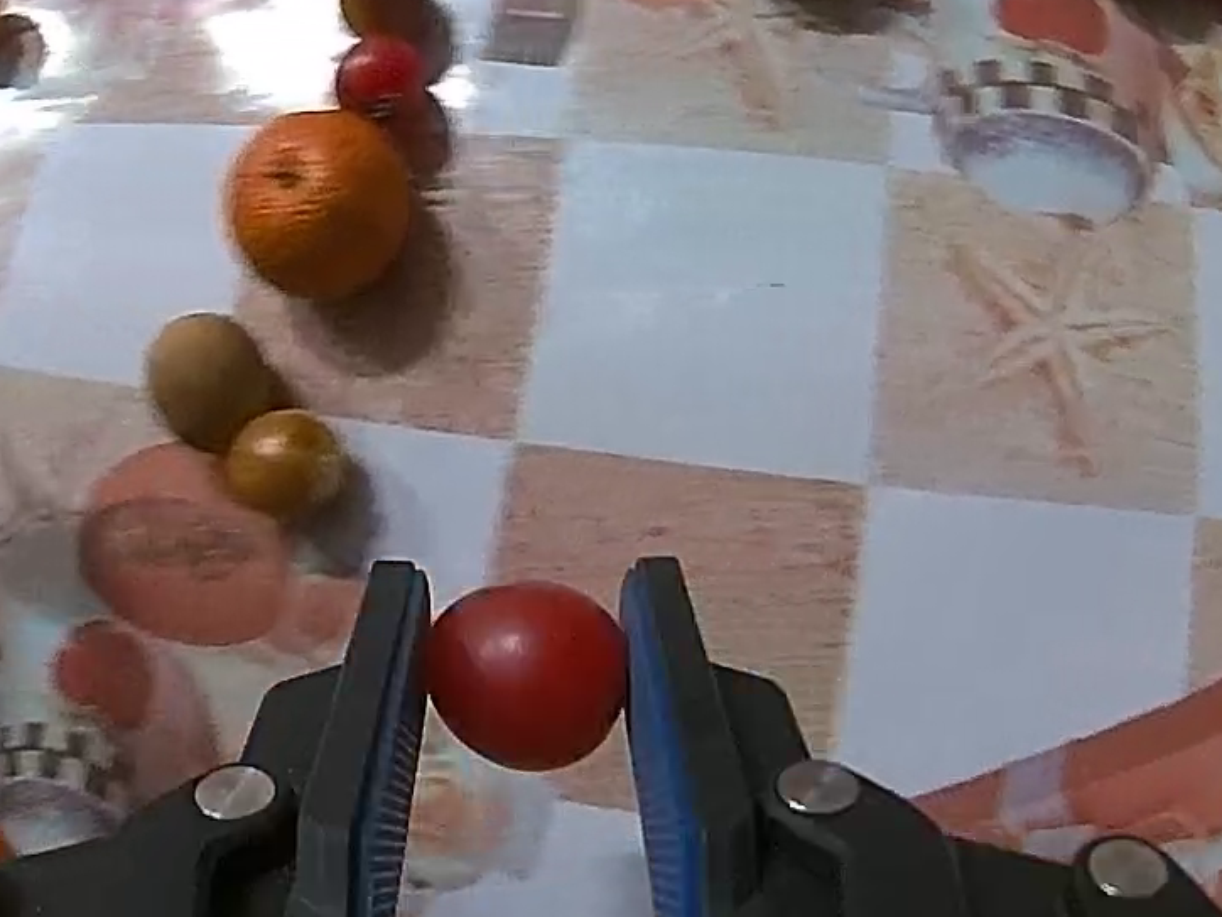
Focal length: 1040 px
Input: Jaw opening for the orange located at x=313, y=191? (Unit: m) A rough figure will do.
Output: about 0.04 m
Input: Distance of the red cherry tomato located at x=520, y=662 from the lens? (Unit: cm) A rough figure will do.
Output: about 10 cm
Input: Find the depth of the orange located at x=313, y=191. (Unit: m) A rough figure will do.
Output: about 0.18 m
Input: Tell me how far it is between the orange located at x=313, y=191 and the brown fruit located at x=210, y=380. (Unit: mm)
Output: about 40 mm
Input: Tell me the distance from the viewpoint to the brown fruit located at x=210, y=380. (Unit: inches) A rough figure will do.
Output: about 7 in
